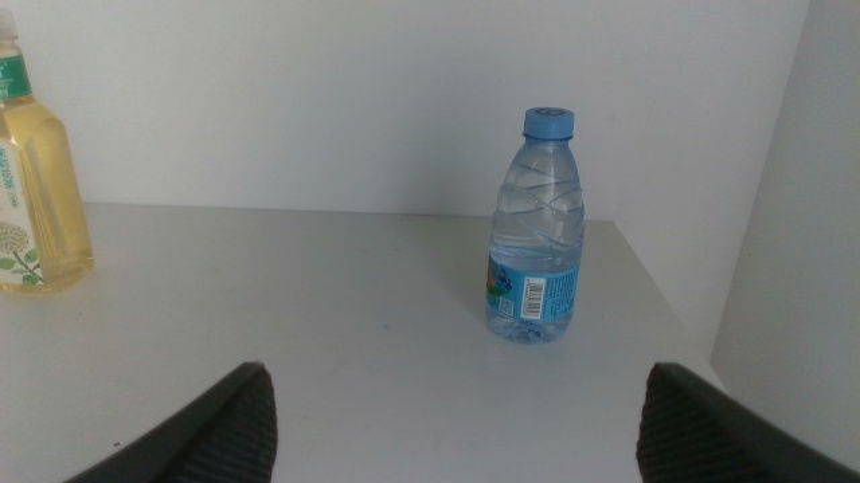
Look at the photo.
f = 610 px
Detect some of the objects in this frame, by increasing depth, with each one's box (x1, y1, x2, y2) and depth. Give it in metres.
- clear plastic water bottle: [486, 107, 585, 343], 0.411 m
- yellow oil bottle: [0, 8, 94, 292], 0.466 m

